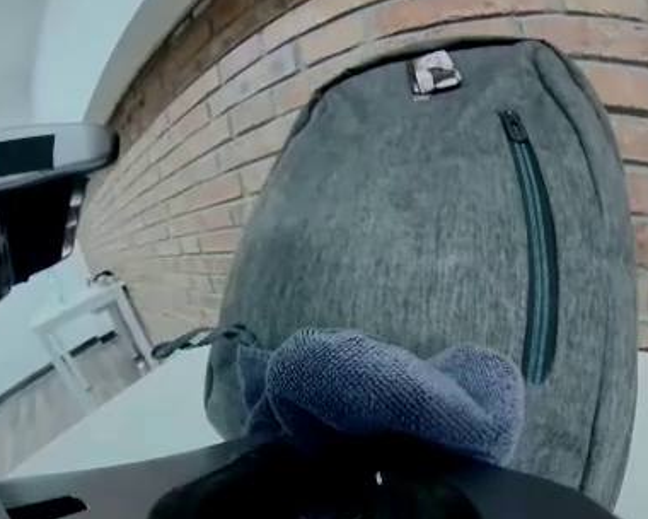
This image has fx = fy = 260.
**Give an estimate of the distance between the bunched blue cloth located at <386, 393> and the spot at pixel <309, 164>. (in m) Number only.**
0.187

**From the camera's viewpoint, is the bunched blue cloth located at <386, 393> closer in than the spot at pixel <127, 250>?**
yes

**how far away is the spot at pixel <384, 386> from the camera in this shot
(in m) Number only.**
0.074

